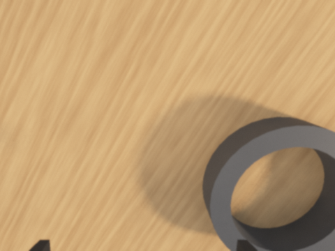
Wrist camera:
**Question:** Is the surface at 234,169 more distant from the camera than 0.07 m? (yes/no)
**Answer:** yes

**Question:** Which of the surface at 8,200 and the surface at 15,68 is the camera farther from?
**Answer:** I think the surface at 8,200.

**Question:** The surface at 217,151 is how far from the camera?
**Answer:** I'd say 0.168 m.

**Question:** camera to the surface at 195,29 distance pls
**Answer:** 0.151 m, roughly.

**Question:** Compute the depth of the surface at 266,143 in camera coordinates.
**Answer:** Approximately 0.147 m.

